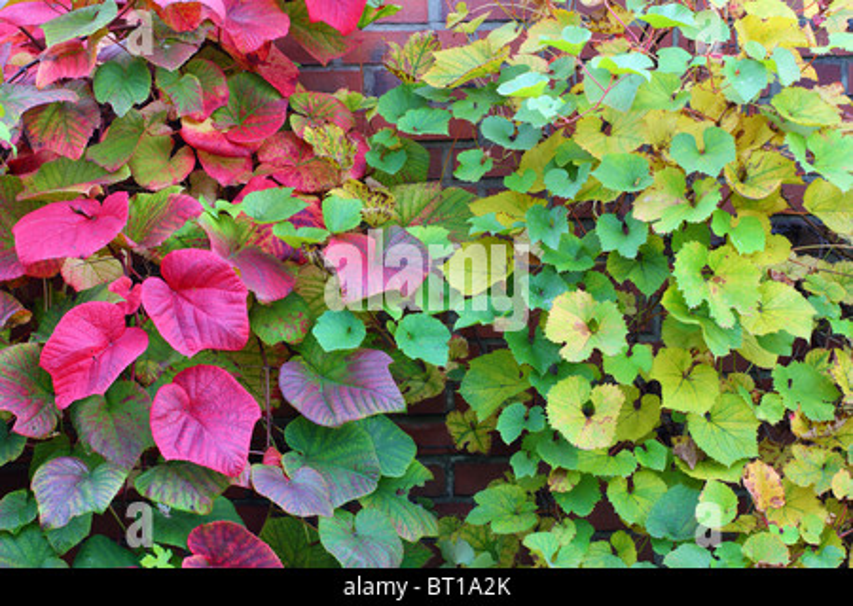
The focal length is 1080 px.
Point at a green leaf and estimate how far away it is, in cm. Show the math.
Position in the image: (182, 485)
Opposite edges: (135, 481), (224, 491)
Apparent size = √((224 − 135)² + (491 − 481)²) = 90 px
Physical size ≈ 15.8 cm
Depth = focal length × physical size ÷ apparent size = 1080 × 15.8 ÷ 90 = 189.6 cm
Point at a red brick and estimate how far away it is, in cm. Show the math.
Position in the image: (332, 80)
Opposite edges: (300, 80), (362, 82)
Apparent size = √((362 − 300)² + (82 − 80)²) = 62 px
Physical size ≈ 13.9 cm
Depth = focal length × physical size ÷ apparent size = 1080 × 13.9 ÷ 62 = 242.1 cm
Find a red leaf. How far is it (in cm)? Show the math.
Position in the image: (69, 228)
Opposite edges: (16, 245), (126, 211)
Apparent size = √((126 − 16)² + (245 − 211)²) = 115 px
Physical size ≈ 20.4 cm
Depth = focal length × physical size ÷ apparent size = 1080 × 20.4 ÷ 115 = 191.6 cm
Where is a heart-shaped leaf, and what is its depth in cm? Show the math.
Position in the image: (340, 385)
Opposite edges: (279, 381), (399, 389)
Apparent size = √((399 − 279)² + (389 − 381)²) = 120 px
Physical size ≈ 22.0 cm
Depth = focal length × physical size ÷ apparent size = 1080 × 22.0 ÷ 120 = 198.0 cm
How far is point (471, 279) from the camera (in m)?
2.082
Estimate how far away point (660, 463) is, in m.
2.088
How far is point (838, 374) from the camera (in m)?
2.101
